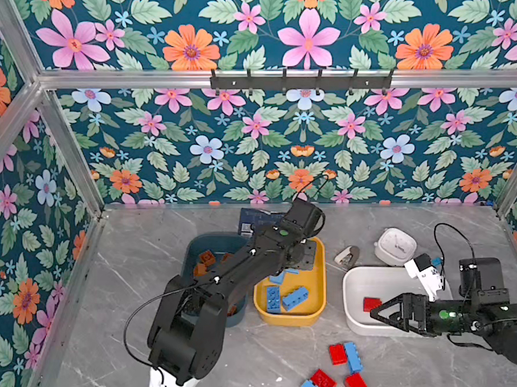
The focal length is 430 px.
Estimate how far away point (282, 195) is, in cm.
123.0
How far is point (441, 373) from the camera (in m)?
0.92
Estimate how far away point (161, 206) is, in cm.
126.2
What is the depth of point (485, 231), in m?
1.17
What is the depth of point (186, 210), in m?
1.22
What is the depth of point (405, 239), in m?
1.10
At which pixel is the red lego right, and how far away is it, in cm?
(353, 383), 88.1 cm
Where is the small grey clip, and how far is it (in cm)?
(347, 257), 108.7 cm
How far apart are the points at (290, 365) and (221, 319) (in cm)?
39.8
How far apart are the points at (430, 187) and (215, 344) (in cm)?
86.5
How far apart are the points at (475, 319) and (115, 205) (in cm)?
102.3
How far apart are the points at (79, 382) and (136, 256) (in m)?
0.34
